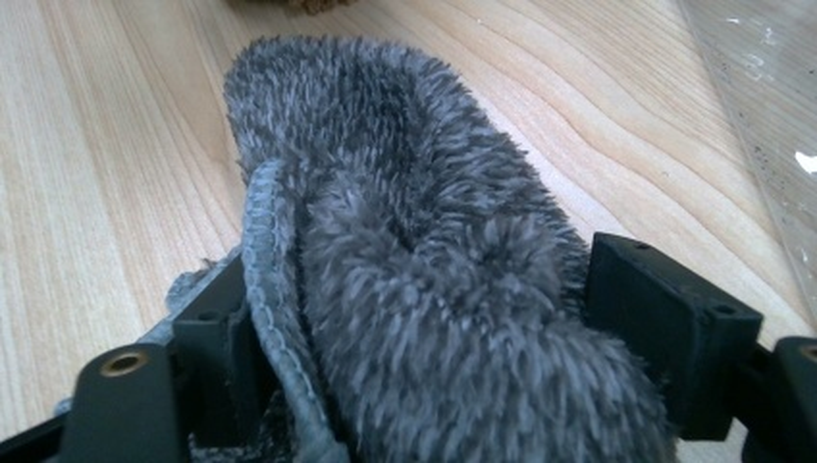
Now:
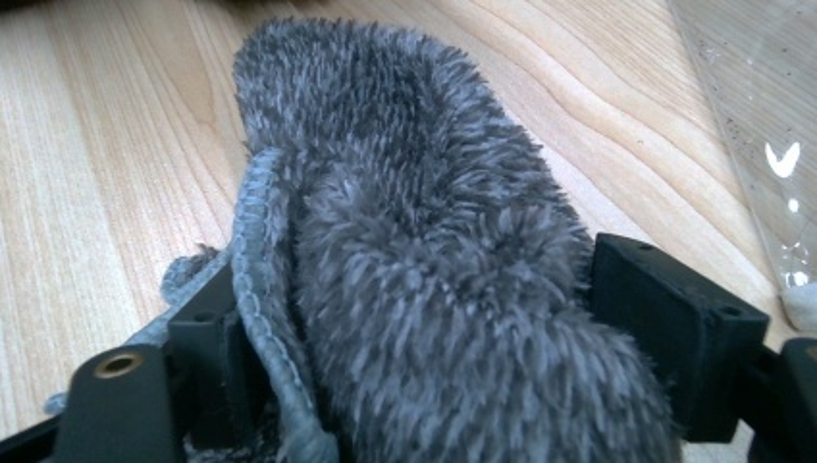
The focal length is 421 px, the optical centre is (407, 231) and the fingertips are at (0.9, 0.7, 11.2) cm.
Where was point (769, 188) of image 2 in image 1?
[802, 221]
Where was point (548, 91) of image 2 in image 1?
[567, 121]
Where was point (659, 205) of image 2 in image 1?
[687, 241]
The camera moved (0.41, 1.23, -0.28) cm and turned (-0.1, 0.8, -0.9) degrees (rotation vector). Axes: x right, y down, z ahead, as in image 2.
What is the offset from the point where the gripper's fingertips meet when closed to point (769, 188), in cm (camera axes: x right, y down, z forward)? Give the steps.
Match in image 1: (802, 221)
Lens distortion: small
Corrected for the turn = (802, 221) rotated by (0.1, -0.8, 0.9) degrees = (791, 226)
Shift in y = 226 − 188 = 38 px
Pixels from centre = 226 − 231 = -5 px
Depth = (focal length × move down − pixels from centre × move ahead) / shift = (421 × 1.23 − (-5) × (-0.28)) / 38 = (517.83 − 1.4) / 38 = 516.43 / 38 = 13.6 cm
Right of the camera = (x − centre x) × depth / focal length = (769 − 407) × 13.6 / 421 = 11.7 cm
Down from the camera = (y − centre y) × depth / focal length = (188 − 231) × 13.6 / 421 = -1.4 cm
From the fingertips = (right, down, depth) − fingertips = (11.7, -1.4, 13.6) − (0.9, 0.7, 11.2) = (10.8, -2.1, 2.4) cm
Between the fingers? no
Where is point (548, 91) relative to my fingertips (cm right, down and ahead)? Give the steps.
Match in image 1: (567, 121)
Lens distortion: small
Corrected for the turn = (567, 121) rotated by (0.1, -0.8, 0.9) degrees = (562, 123)
Shift in y = 123 − 91 = 32 px
Pixels from centre = 123 − 231 = -108 px
Depth = (focal length × move down − pixels from centre × move ahead) / shift = (421 × 1.23 − (-108) × (-0.28)) / 32 = (517.83 − 30.24) / 32 = 487.59 / 32 = 15.2 cm
Right of the camera = (x − centre x) × depth / focal length = (548 − 407) × 15.2 / 421 = 5.1 cm
Down from the camera = (y − centre y) × depth / focal length = (91 − 231) × 15.2 / 421 = -5.1 cm
From the fingertips = (right, down, depth) − fingertips = (5.1, -5.1, 15.2) − (0.9, 0.7, 11.2) = (4.2, -5.8, 4.0) cm
Between the fingers? no
